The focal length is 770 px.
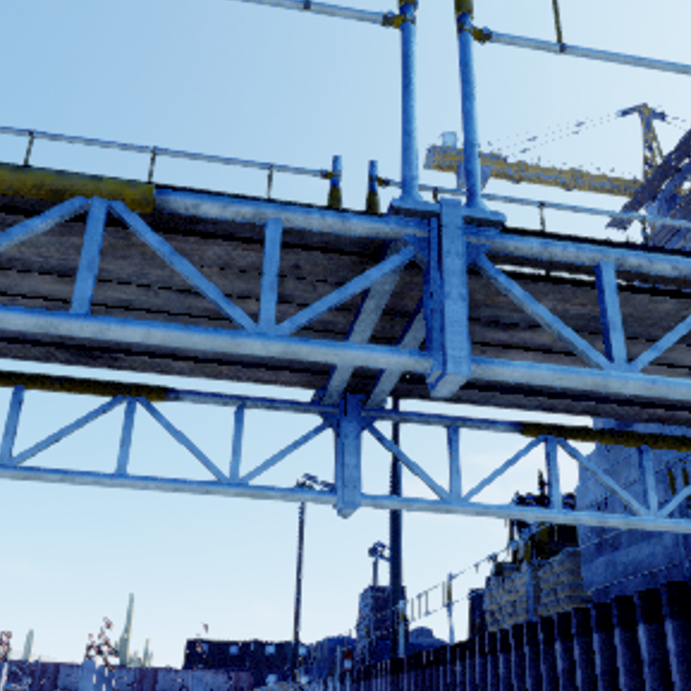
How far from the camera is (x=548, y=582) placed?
12.7 meters

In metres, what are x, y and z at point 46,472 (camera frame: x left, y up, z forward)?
(1.27, -0.54, 3.19)

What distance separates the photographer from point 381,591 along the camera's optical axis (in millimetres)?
24507

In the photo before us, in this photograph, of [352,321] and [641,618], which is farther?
[641,618]

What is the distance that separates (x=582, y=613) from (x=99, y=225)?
8.95 m

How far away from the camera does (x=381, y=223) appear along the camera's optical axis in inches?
89.4

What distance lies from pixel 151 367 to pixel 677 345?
2.21m

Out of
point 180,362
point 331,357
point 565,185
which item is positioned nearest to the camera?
point 331,357

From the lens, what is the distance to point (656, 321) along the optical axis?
2874 mm

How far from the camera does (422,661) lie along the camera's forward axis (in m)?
15.5

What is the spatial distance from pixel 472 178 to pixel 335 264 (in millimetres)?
521

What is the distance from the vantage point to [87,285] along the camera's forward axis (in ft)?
6.59

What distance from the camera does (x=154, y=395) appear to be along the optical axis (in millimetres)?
3426

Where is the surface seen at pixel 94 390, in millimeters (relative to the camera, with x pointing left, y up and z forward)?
(1128, -209, 3384)

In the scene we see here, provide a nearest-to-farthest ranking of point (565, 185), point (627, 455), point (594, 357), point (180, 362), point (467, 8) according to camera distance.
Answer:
point (594, 357) → point (467, 8) → point (180, 362) → point (627, 455) → point (565, 185)

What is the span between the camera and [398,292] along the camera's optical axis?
2.76m

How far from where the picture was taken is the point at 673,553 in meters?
8.78

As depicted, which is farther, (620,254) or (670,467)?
(670,467)

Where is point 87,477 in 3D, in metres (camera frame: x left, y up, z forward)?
(1.11, -0.57, 3.21)

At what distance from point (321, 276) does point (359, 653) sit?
24524 millimetres

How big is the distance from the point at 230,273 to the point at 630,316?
1459 mm

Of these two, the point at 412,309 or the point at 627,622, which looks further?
the point at 627,622

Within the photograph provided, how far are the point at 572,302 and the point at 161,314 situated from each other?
5.03 feet
